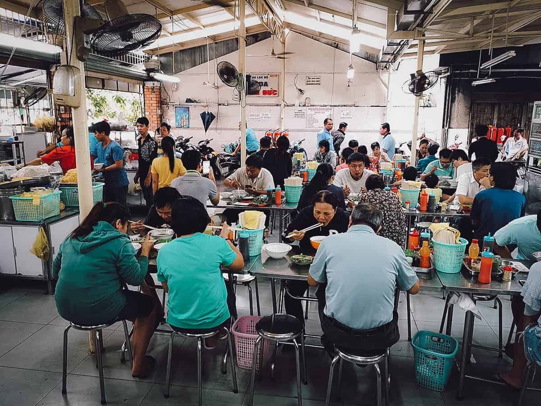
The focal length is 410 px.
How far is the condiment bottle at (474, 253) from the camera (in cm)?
285.9
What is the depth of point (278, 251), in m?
3.12
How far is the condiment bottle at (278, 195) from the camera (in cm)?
504.7
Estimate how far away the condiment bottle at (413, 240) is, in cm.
314.3
